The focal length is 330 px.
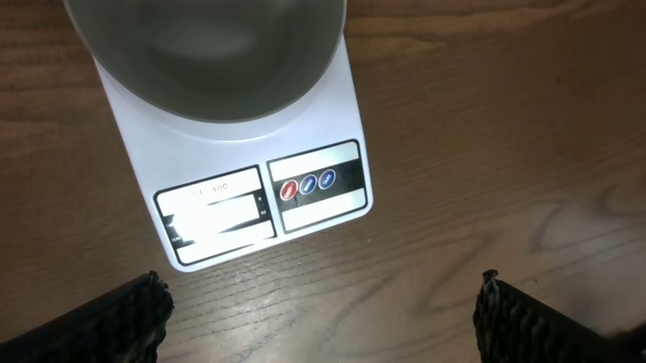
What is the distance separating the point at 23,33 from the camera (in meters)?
0.190

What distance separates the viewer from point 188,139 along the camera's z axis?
7.95 inches

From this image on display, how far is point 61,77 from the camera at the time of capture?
19.8cm

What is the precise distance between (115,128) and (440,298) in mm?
302

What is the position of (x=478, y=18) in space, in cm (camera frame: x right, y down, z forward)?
(13.2, -14.0, 27.9)

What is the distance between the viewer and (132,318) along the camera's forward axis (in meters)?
0.082

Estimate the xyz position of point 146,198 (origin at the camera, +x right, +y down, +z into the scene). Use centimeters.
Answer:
(-11.1, 1.0, 20.2)

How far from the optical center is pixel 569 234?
1.148ft

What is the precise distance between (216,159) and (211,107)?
0.055 m

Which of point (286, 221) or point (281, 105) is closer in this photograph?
point (281, 105)

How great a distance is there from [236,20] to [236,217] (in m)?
0.123

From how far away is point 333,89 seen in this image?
225mm

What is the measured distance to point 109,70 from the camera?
131 millimetres

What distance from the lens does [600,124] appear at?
34.0 cm

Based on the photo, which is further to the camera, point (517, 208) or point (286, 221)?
point (517, 208)

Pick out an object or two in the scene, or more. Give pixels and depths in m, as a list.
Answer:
- empty white bowl [207, 49]: 0.186 m
- white scale [314, 216]: 0.243 m

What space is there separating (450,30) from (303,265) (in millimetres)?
229

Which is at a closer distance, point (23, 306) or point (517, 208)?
point (23, 306)
